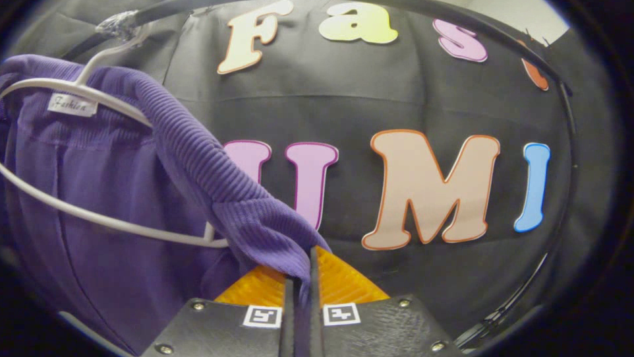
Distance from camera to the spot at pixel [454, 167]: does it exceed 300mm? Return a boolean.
True

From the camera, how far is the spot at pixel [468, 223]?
The spot at pixel [468, 223] sits about 408mm away.

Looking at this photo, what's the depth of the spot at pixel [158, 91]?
I'd estimate 93mm.

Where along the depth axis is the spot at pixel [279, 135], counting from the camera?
471mm or so.

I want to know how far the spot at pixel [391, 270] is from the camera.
432mm or so.

